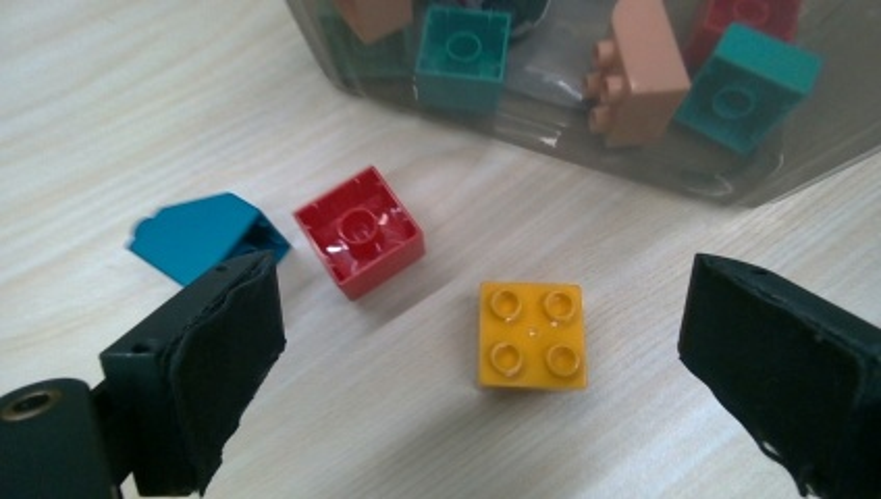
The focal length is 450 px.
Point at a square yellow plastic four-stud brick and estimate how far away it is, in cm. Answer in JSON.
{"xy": [532, 335], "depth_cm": 13.7}
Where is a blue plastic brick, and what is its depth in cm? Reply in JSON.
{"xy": [198, 235], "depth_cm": 13.9}
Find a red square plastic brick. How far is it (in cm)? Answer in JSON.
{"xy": [358, 229], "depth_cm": 15.6}
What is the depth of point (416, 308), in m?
0.161
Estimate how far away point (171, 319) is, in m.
0.067
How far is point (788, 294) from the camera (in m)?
0.073
